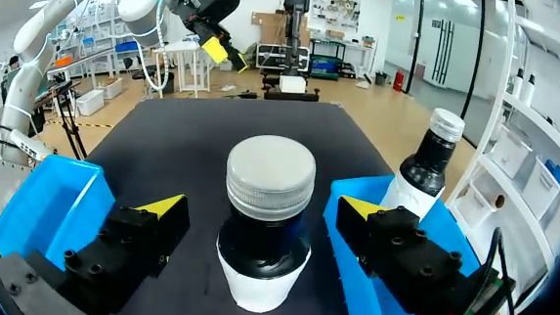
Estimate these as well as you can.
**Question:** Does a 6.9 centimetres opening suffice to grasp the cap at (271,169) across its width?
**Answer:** yep

